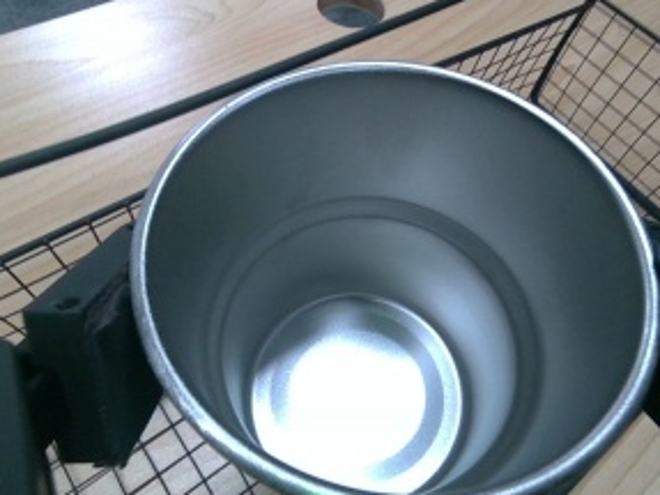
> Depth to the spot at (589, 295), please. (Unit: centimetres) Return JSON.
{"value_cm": 8.6}
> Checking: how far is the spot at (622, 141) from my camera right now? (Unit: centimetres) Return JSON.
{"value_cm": 30.6}
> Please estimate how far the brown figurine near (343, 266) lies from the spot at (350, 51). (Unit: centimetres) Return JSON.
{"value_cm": null}
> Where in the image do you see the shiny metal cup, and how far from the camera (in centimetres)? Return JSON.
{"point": [392, 305], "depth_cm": 13.0}
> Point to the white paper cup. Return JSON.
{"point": null}
